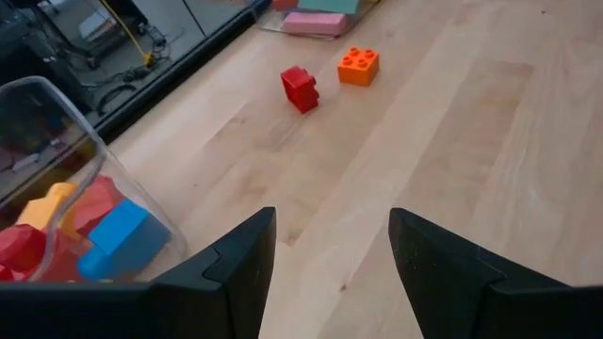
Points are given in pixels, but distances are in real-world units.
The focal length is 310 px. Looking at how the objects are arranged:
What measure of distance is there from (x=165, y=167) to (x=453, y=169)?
25.7 cm

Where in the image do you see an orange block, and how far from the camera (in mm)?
[359, 65], 293 mm

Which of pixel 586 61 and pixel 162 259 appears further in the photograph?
pixel 586 61

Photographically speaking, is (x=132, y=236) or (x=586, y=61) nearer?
(x=132, y=236)

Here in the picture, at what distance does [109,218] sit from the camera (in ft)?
0.72

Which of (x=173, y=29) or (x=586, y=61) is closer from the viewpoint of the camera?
(x=586, y=61)

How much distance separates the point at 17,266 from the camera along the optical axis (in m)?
0.20

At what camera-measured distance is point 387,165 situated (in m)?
0.24

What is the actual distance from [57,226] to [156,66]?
245.9 cm

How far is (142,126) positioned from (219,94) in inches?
3.71

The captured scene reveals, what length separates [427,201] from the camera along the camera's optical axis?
215mm

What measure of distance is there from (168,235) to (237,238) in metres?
0.18

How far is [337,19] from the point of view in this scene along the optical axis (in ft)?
1.18

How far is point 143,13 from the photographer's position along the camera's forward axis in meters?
3.09

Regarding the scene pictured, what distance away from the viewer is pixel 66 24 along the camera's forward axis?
2783 mm

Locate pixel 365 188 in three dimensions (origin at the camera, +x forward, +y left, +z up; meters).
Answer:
(0.233, -0.046, -0.012)

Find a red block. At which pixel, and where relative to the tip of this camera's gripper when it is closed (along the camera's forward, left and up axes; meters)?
[301,88], offset (0.172, 0.013, 0.096)

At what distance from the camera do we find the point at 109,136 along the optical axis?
34.1 centimetres

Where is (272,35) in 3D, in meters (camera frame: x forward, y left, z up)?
(0.408, 0.042, 0.184)
